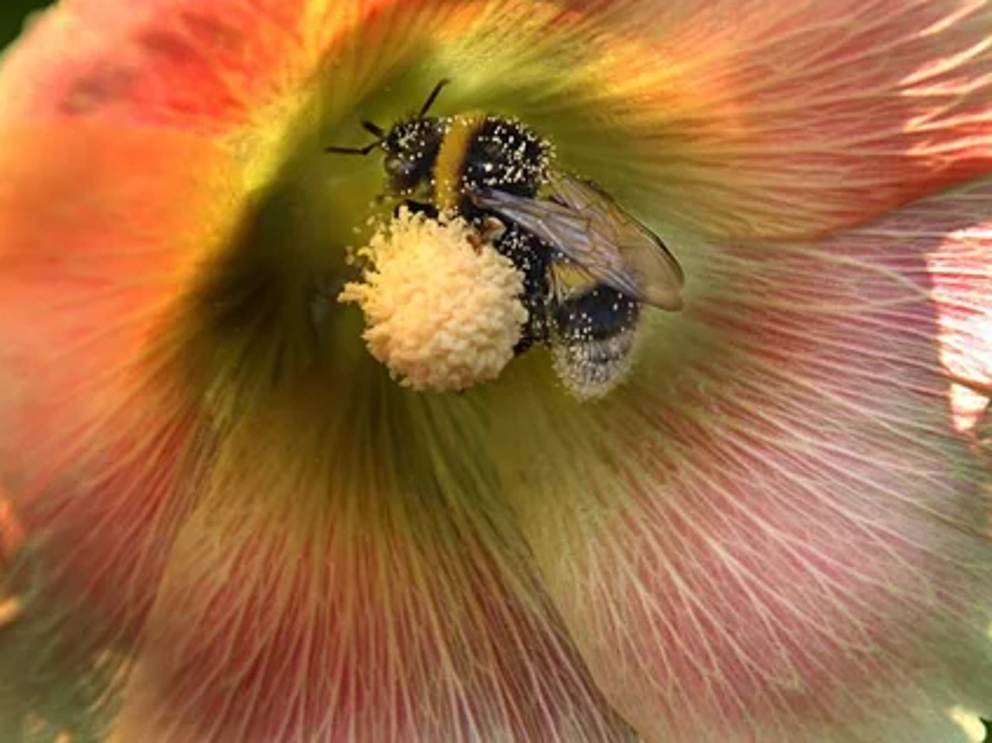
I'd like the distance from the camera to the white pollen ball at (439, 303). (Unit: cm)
15.1 centimeters
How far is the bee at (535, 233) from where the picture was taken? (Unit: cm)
15.2 centimeters
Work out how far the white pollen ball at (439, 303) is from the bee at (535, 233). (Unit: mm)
6 millimeters
